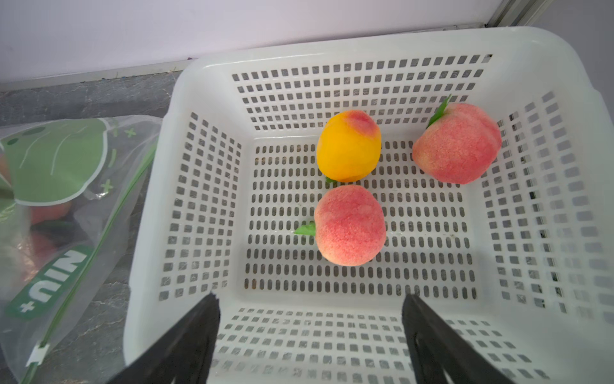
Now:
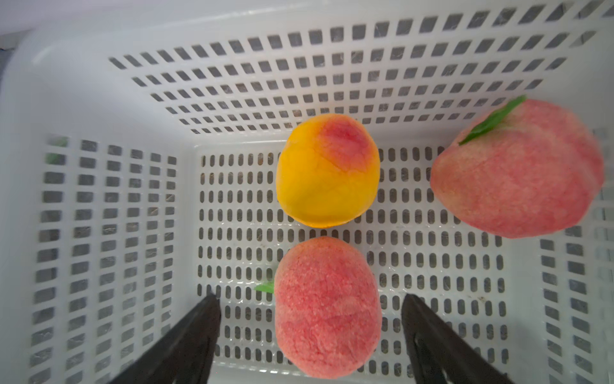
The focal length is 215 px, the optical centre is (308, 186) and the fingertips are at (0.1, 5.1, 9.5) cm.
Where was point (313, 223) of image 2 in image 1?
[340, 177]
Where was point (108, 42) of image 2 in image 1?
[237, 65]
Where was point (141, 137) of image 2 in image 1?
[227, 126]
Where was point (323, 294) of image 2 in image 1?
[352, 201]
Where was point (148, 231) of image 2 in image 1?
[224, 187]
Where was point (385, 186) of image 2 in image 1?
[384, 164]
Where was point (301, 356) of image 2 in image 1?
[339, 238]
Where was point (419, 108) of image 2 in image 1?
[402, 113]
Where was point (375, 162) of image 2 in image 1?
[379, 135]
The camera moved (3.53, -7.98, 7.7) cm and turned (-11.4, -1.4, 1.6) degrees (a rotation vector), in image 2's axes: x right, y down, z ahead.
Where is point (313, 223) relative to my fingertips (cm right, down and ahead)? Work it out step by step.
Same point in image 1: (340, 177)
Lens distortion: small
Corrected for the turn = (340, 177) rotated by (11.4, 1.4, -1.6) degrees = (346, 132)
Parallax in y = 132 - 223 = -91 px
Pixels from centre = 132 - 186 = -54 px
Depth = (focal length × move down - pixels from centre × move ahead) / parallax = (215 × (-7.98) - (-54) × 7.7) / (-91) = (-1715.7 - (-415.8)) / (-91) = -1299.9 / (-91) = 14.3 cm
Right of the camera ≈ 0.4 cm
Down from the camera ≈ 2.3 cm
Offset = (right, down, depth) - fingertips = (0.4, 2.3, 14.3) - (0.1, 5.1, 9.5) = (0.3, -2.8, 4.8) cm
Between the fingers? no
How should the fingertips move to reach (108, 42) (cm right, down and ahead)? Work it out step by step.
Same point in image 1: (237, 65)
Lens distortion: small
Corrected for the turn = (237, 65) rotated by (11.4, 1.4, -1.6) degrees = (228, 5)
Parallax in x = 228 - 108 = 120 px
Pixels from centre = 228 - 308 = -80 px
Depth = (focal length × move right - pixels from centre × move ahead) / parallax = (215 × 3.53 - (-80) × 7.7) / 120 = (758.95 - (-616)) / 120 = 1374.95 / 120 = 11.5 cm
Right of the camera ≈ -10.7 cm
Down from the camera ≈ -7.2 cm
Offset = (right, down, depth) - fingertips = (-10.7, -7.2, 11.5) - (0.1, 5.1, 9.5) = (-10.8, -12.3, 2.0) cm
Between the fingers? no
